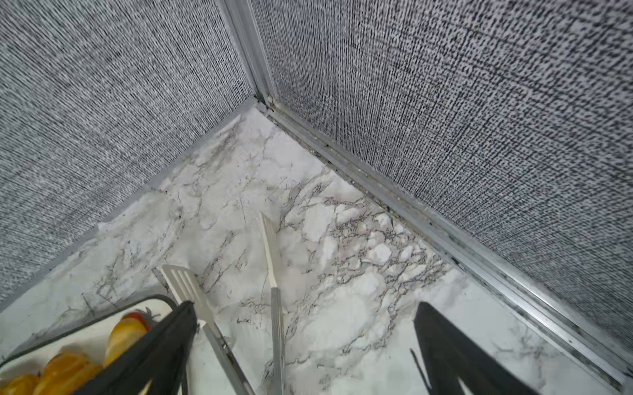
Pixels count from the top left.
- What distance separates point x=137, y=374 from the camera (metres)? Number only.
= 0.062
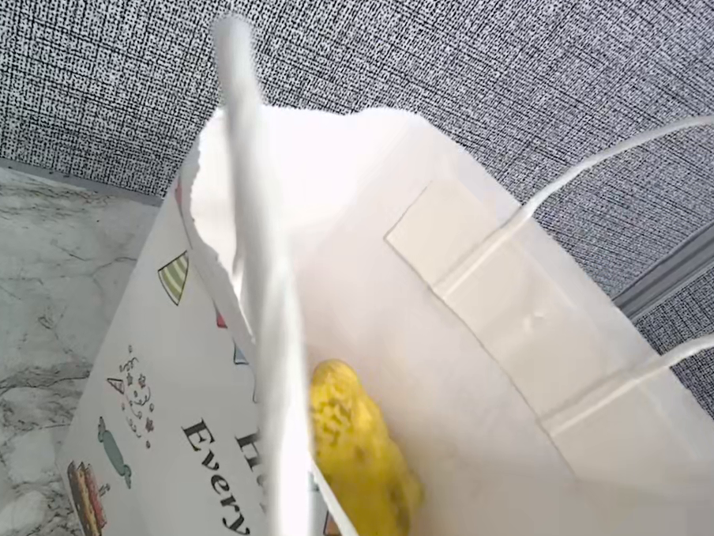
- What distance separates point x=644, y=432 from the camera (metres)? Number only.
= 0.231
